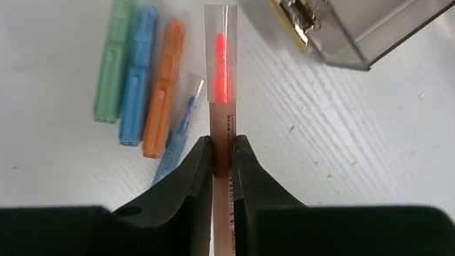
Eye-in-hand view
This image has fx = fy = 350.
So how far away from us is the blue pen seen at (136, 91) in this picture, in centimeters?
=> Roughly 20.3 centimeters
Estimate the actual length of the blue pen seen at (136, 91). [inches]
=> Roughly 3.3 inches
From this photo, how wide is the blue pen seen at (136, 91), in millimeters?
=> Roughly 13 millimeters
